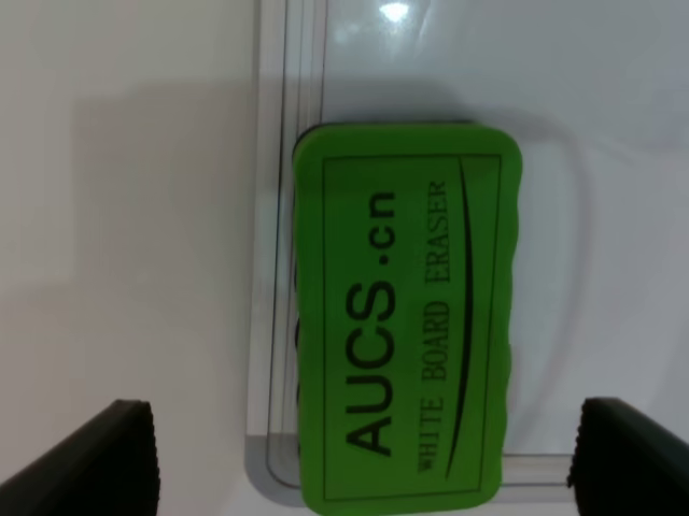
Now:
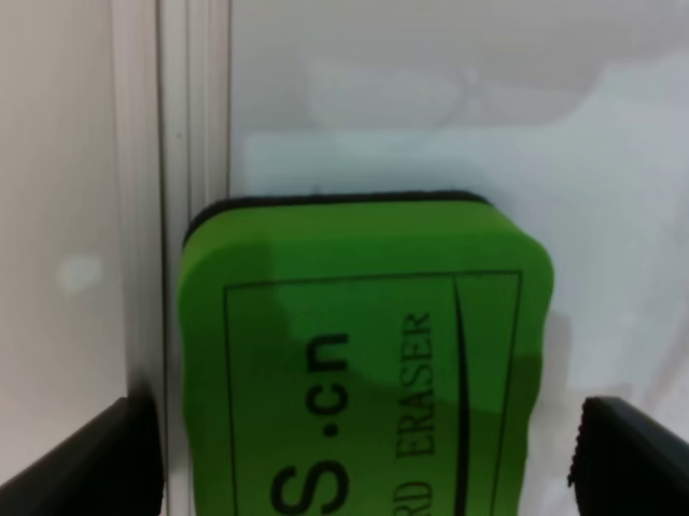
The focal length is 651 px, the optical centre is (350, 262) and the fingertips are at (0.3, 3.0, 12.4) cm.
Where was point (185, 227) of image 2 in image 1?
[294, 141]
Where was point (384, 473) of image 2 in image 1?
[418, 294]
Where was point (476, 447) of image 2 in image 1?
[477, 278]
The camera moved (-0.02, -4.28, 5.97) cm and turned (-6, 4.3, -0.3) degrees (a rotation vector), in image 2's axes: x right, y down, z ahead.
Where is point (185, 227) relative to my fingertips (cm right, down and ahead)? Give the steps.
Same point in image 1: (294, 141)
Lens distortion: small
Without the rotation = (294, 141) rotated by (6, -4.3, 0.3) degrees = (243, 67)
Parallax in y = 67 − 227 = -160 px
Pixels from centre = 67 − 262 = -195 px
Depth = (focal length × move down − pixels from centre × move ahead) ÷ parallax = (651 × (-4.28) − (-195) × 5.97) ÷ (-160) = (-2786.28 − (-1164.15)) ÷ (-160) = -1622.13 ÷ (-160) = 10.1 cm
Right of the camera = (x − centre x) × depth ÷ focal length = (185 − 350) × 10.1 ÷ 651 = -2.6 cm
Down from the camera = (y − centre y) × depth ÷ focal length = (227 − 262) × 10.1 ÷ 651 = -0.5 cm
From the fingertips = (right, down, depth) − fingertips = (-2.6, -0.5, 10.1) − (0.3, 3.0, 12.4) = (-2.9, -3.5, -2.3) cm
Would the fingertips close on that exact spot? no
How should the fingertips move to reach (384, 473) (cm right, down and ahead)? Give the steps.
Same point in image 1: (418, 294)
Lens distortion: small
Without the rotation = (418, 294) rotated by (6, -4.3, 0.3) degrees = (369, 226)
Parallax in y = 226 − 473 = -247 px
Pixels from centre = 226 − 262 = -36 px
Depth = (focal length × move down − pixels from centre × move ahead) ÷ parallax = (651 × (-4.28) − (-36) × 5.97) ÷ (-247) = (-2786.28 − (-214.92)) ÷ (-247) = -2571.36 ÷ (-247) = 10.4 cm
Right of the camera = (x − centre x) × depth ÷ focal length = (384 − 350) × 10.4 ÷ 651 = 0.5 cm
Down from the camera = (y − centre y) × depth ÷ focal length = (473 − 262) × 10.4 ÷ 651 = 3.4 cm
From the fingertips = (right, down, depth) − fingertips = (0.5, 3.4, 10.4) − (0.3, 3.0, 12.4) = (0.2, 0.4, -2.0) cm
Would the fingertips close on that exact spot? yes
